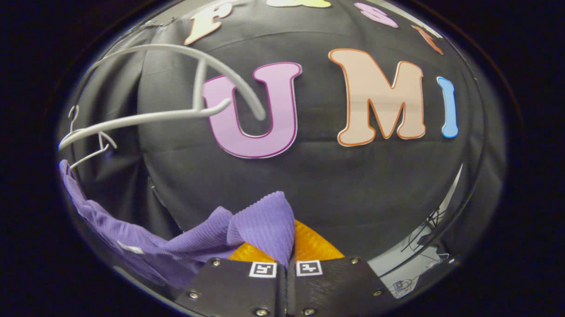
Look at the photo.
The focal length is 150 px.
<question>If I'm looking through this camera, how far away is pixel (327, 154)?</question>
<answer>391 millimeters</answer>
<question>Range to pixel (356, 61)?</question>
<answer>260 millimeters</answer>
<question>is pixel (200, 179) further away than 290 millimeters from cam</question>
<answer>Yes</answer>
